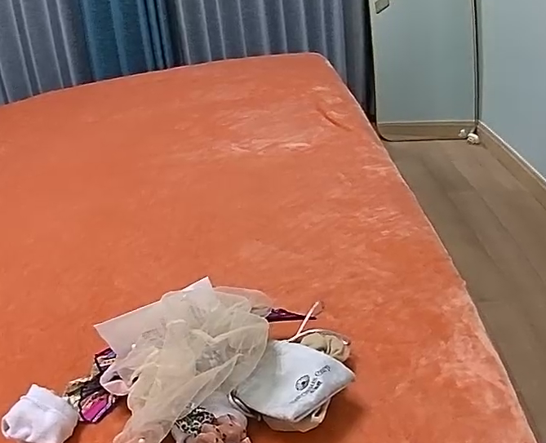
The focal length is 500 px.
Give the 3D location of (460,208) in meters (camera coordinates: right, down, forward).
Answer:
(0.638, -0.061, 1.640)

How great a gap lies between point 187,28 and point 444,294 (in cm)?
179.3

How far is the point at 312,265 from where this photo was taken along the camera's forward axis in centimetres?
58.9

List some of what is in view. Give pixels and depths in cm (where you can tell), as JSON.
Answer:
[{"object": "orange bed", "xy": [177, 177], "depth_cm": 84.5}, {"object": "white pouch", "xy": [295, 385], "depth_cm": 38.7}, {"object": "beige mesh puff", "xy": [189, 356]}, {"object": "white sock", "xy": [40, 419], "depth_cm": 37.7}]

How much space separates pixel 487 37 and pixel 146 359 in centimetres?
211.0

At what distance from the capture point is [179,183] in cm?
82.4

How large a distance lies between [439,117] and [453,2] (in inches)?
21.89

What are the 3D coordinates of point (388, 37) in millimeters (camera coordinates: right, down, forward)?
(502, -822, 2075)

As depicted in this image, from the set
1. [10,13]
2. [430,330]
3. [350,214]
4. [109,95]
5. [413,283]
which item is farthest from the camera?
[10,13]

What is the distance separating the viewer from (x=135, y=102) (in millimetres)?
1312

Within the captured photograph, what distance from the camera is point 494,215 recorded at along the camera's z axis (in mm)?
1592

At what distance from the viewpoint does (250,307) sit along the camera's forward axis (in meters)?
0.414

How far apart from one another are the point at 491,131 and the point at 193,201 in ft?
5.670

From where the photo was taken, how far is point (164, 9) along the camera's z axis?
1935 millimetres

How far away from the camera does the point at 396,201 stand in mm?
716

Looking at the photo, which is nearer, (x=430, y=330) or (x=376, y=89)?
(x=430, y=330)

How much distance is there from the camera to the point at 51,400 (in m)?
0.397

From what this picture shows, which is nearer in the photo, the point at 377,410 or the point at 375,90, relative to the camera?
the point at 377,410
